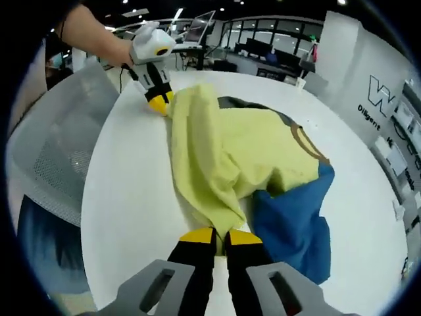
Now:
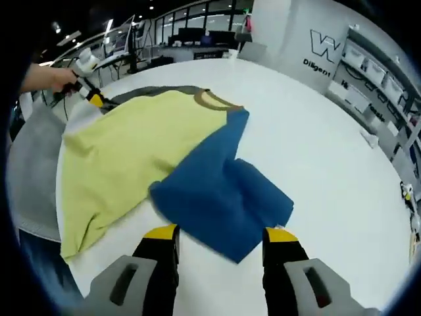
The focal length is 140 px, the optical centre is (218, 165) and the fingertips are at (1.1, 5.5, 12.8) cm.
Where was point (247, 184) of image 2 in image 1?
[317, 238]
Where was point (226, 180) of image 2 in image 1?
[309, 228]
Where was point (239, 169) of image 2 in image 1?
[319, 225]
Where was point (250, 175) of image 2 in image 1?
[323, 235]
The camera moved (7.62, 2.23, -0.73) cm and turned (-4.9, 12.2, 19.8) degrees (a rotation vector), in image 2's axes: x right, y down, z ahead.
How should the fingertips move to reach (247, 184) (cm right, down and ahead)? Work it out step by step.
In image 1: (317, 238)
Lens distortion: too large to triangulate
Depth by eye: about 16.2 cm
Right of the camera = (x - centre x) * depth / focal length = (247 - 218) * 16.2 / 140 = 3.4 cm
Down from the camera = (y - centre y) * depth / focal length = (184 - 165) * 16.2 / 140 = 2.2 cm
From the fingertips = (right, down, depth) - fingertips = (3.4, 2.2, 16.2) - (1.1, 5.5, 12.8) = (2.3, -3.3, 3.4) cm
Between the fingers? no
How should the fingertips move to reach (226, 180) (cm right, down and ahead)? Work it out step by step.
In image 1: (309, 228)
Lens distortion: too large to triangulate
Depth by eye: about 16.4 cm
Right of the camera = (x - centre x) * depth / focal length = (226 - 218) * 16.4 / 140 = 0.9 cm
Down from the camera = (y - centre y) * depth / focal length = (180 - 165) * 16.4 / 140 = 1.8 cm
From the fingertips = (right, down, depth) - fingertips = (0.9, 1.8, 16.4) - (1.1, 5.5, 12.8) = (-0.2, -3.7, 3.6) cm
Between the fingers? no
